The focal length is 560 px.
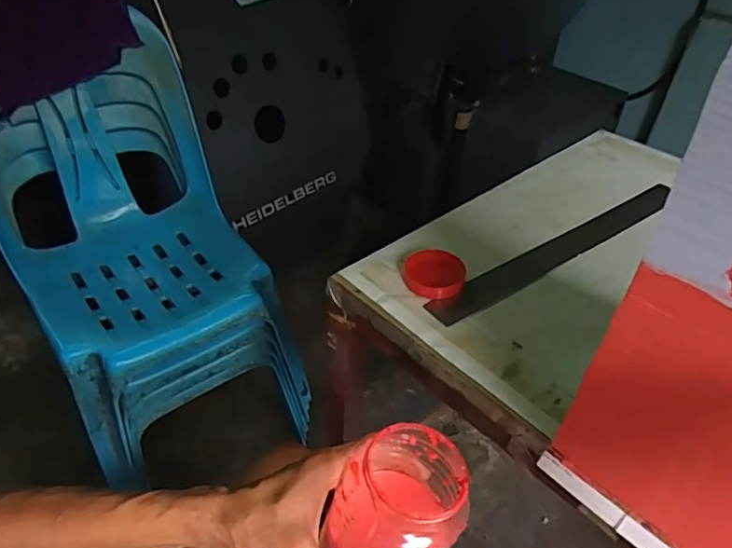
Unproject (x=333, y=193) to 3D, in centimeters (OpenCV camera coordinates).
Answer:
(-11.2, -27.2, 192.5)

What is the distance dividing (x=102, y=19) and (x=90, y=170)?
27.6 cm

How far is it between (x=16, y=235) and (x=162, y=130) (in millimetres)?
335

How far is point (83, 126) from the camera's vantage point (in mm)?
1035

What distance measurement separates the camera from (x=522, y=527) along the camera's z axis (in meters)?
1.227

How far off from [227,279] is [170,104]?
369 mm

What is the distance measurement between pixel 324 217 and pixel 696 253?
5.317 ft

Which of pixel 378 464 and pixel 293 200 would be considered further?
pixel 293 200

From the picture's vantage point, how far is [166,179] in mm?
1181

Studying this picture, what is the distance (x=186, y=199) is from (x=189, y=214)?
0.121ft

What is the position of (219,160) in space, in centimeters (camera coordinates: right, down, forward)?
(-44.3, -33.9, 171.2)

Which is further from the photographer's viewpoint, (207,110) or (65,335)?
(207,110)

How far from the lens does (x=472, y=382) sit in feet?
1.771

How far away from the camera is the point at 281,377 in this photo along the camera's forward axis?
1126 millimetres

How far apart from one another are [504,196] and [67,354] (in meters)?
0.705

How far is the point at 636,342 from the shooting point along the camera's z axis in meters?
0.360

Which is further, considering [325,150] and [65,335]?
[325,150]

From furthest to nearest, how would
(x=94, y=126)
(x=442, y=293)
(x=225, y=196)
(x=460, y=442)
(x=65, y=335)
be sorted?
(x=225, y=196)
(x=460, y=442)
(x=94, y=126)
(x=65, y=335)
(x=442, y=293)

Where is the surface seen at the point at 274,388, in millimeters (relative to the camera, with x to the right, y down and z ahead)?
(-255, 320, 1532)

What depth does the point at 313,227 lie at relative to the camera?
72.72 inches

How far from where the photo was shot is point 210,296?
0.974 m

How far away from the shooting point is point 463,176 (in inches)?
77.91

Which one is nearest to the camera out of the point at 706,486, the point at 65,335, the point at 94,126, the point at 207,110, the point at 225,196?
the point at 706,486
